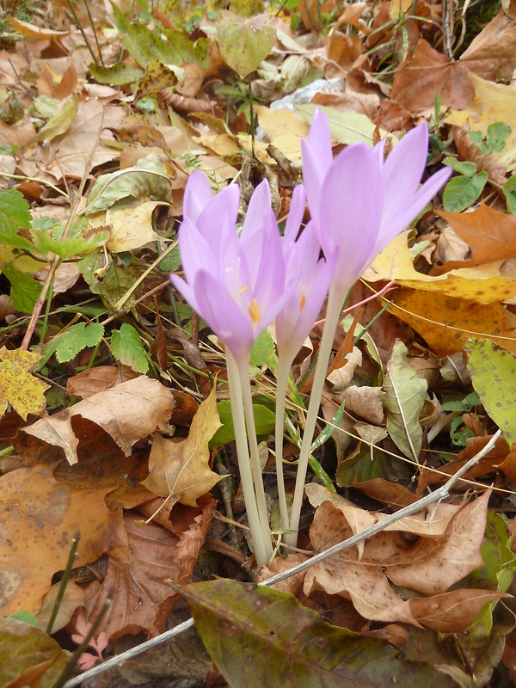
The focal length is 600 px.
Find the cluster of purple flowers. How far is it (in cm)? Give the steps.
Pixel: (295, 258)
Opposite edges: (199, 313), (426, 144)
Size in the image = √((426 - 199)² + (313 - 144)²) = 283 px
Physical size ≈ 9.5 cm
Depth = focal length · physical size / size in the image = 600 · 9.5 / 283 = 20.1 cm
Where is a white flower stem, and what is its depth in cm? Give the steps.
Pixel: (313, 406)
Opposite edges: (290, 543), (334, 290)
Size in the image = √((334 - 290)² + (543 - 290)²) = 257 px
Physical size ≈ 10.0 cm
Depth = focal length · physical size / size in the image = 600 · 10.0 / 257 = 23.3 cm
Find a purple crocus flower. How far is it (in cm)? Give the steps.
Pixel: (230, 262)
Opposite edges: (201, 173), (244, 360)
Size in the image = √((244 - 201)² + (360 - 173)²) = 192 px
Physical size ≈ 6.5 cm
Depth = focal length · physical size / size in the image = 600 · 6.5 / 192 = 20.3 cm
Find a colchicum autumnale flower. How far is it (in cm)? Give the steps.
Pixel: (354, 226)
Opposite edges: (289, 543), (378, 144)
Size in the image = √((378 - 289)² + (543 - 144)²) = 409 px
Physical size ≈ 13.6 cm
Depth = focal length · physical size / size in the image = 600 · 13.6 / 409 = 20.0 cm
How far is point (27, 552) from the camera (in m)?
0.28
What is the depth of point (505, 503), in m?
0.31
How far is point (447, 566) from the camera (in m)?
0.26
